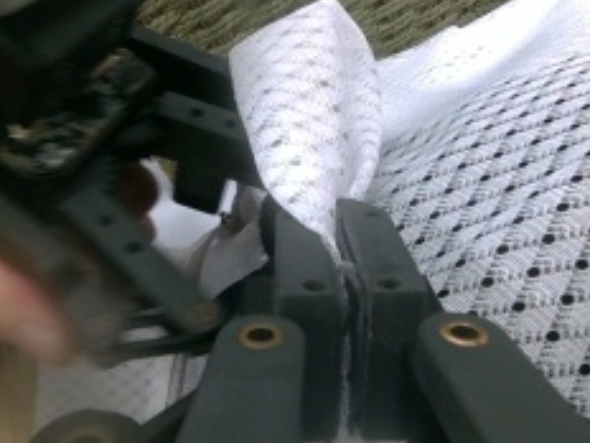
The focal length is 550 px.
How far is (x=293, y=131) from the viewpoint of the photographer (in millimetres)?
131

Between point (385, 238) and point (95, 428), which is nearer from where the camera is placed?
point (95, 428)

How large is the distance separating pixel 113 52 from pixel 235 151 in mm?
43

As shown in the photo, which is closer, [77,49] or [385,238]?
[385,238]

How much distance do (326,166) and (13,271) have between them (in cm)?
8.6

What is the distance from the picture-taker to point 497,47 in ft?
0.953

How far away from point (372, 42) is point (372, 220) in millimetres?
216

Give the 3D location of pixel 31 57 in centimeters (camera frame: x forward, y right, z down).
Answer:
(10.6, -5.2, -3.2)

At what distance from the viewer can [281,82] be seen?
0.466 ft

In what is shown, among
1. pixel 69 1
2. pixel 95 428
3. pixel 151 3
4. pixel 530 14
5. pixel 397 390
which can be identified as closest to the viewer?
pixel 95 428

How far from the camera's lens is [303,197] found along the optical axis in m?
0.112

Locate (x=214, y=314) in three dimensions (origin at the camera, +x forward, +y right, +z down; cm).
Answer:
(13.7, -2.0, 2.3)

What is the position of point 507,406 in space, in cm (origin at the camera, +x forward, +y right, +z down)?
(5.8, 2.2, 1.9)

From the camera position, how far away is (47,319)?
142mm

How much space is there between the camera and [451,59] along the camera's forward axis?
0.293m

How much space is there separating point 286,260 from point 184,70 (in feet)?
0.330

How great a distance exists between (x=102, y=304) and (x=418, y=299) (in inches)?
3.35

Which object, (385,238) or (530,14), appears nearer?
(385,238)

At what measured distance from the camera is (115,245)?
0.132 m

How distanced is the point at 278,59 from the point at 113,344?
85mm

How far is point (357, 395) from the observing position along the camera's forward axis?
0.274 ft

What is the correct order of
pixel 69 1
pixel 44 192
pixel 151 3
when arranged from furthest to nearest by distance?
pixel 151 3, pixel 44 192, pixel 69 1

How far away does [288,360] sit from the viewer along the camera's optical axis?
66mm
